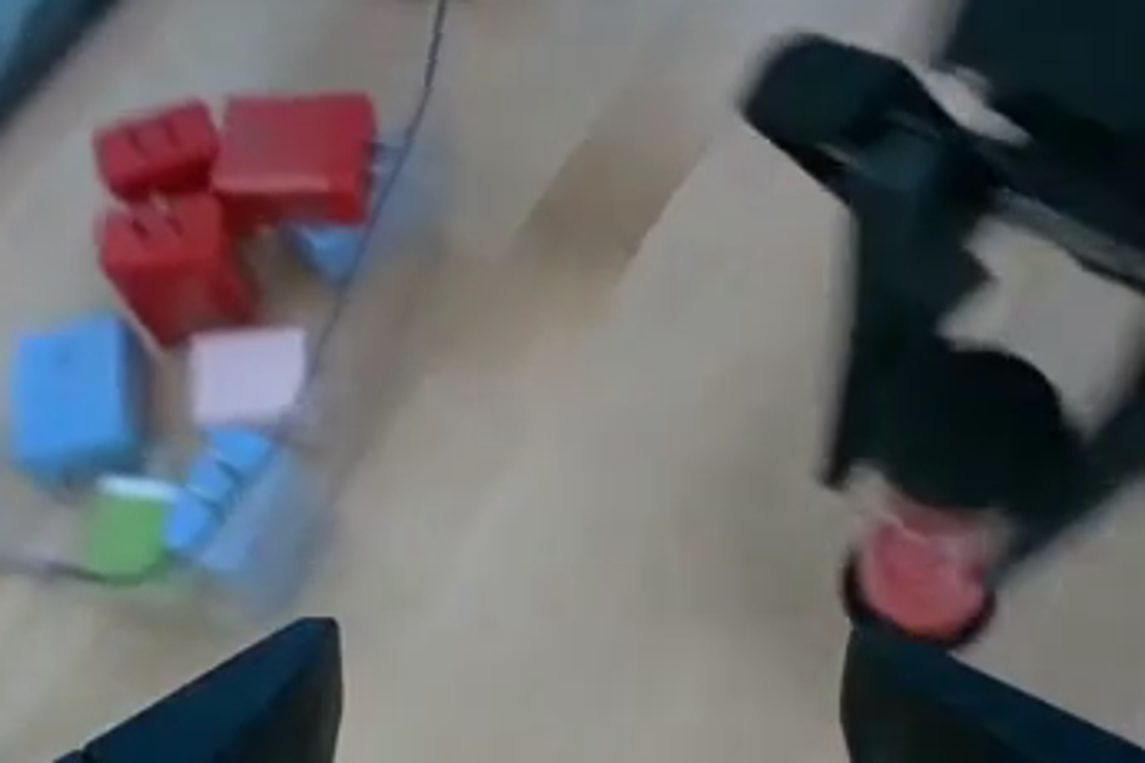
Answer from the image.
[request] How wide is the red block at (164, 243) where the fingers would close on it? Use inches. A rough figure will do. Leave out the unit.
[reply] 2
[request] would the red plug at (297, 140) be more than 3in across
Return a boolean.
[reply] False
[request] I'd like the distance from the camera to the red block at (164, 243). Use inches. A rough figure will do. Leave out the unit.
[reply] 15
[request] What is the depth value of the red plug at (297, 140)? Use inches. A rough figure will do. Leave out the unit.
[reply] 16
